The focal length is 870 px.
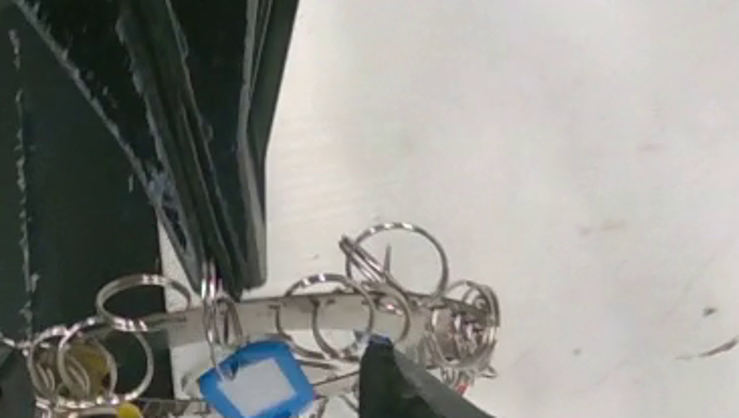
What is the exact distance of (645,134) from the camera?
425mm

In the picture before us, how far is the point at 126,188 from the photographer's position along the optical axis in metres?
0.40

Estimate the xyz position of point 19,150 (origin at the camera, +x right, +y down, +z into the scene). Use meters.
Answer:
(-0.167, -0.029, 0.397)

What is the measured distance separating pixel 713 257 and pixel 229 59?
31.4 centimetres

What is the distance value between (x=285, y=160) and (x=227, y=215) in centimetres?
24.0

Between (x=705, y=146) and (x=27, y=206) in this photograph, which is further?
(x=705, y=146)

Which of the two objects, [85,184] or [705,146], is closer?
[85,184]

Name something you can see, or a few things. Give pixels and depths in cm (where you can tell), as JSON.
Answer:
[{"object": "blue-headed key", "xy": [255, 386], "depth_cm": 18.7}, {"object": "keyring", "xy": [283, 316]}]

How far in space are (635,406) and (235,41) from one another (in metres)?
0.29

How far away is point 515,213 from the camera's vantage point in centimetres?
40.6

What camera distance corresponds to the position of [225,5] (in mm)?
138

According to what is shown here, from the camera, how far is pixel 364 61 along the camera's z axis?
0.43m

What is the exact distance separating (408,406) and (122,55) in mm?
74

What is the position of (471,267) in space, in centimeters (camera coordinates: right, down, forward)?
(4.2, 2.6, 39.5)

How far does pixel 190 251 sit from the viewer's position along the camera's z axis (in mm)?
171

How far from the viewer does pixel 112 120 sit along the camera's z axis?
150mm

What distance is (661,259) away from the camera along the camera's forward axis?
15.90 inches
